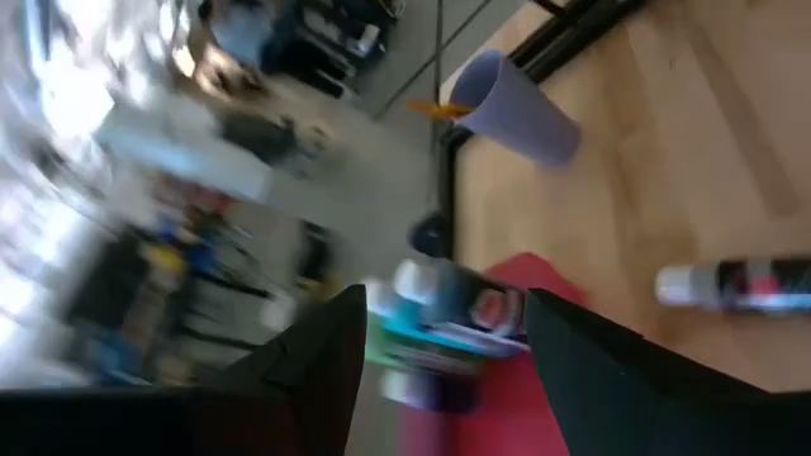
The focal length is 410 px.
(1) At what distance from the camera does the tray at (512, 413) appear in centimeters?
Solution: 38.3
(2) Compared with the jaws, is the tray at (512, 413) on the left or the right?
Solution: right
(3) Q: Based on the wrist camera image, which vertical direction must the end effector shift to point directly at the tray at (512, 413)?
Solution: down
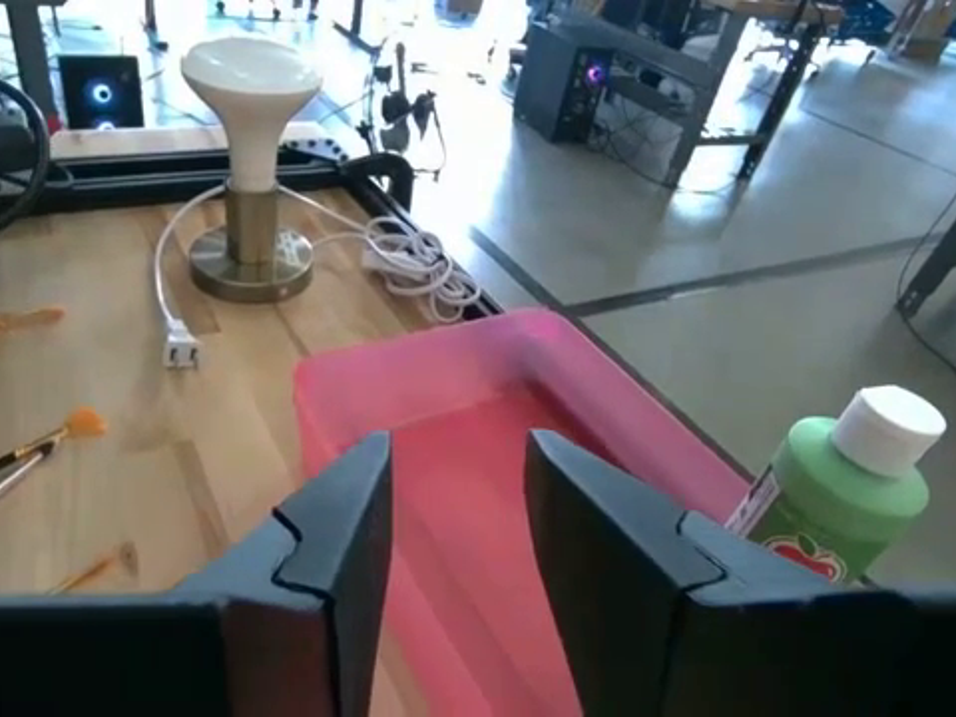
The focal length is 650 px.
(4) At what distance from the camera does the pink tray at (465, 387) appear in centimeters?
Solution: 43.0
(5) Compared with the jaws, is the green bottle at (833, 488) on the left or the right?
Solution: right
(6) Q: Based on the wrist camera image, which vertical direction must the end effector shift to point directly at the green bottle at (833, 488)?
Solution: down
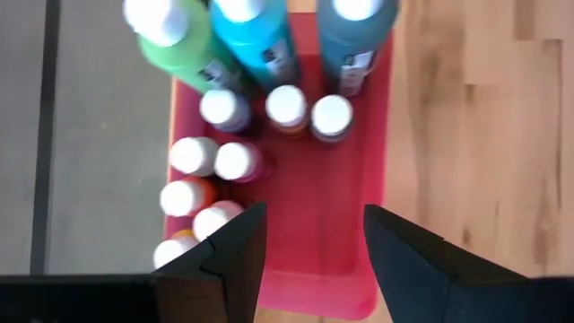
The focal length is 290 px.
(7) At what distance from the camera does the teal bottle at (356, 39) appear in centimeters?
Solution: 17.2
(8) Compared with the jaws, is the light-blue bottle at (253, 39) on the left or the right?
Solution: left
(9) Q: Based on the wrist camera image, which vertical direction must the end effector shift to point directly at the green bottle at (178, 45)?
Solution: up
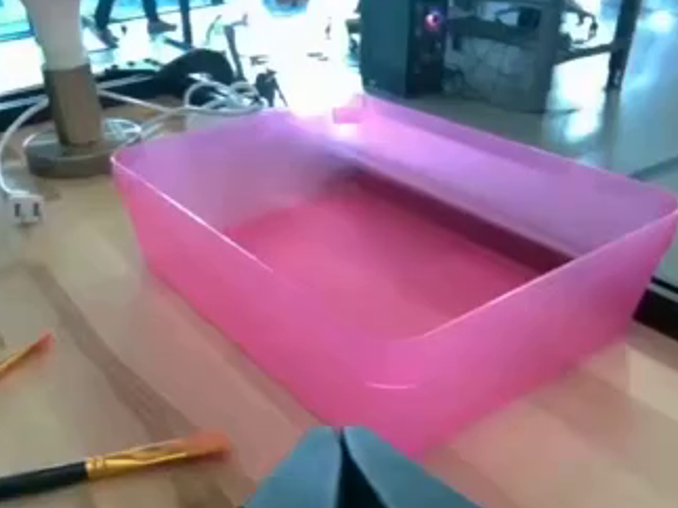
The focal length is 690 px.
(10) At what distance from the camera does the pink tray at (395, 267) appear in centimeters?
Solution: 40.6
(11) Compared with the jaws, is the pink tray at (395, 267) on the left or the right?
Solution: right
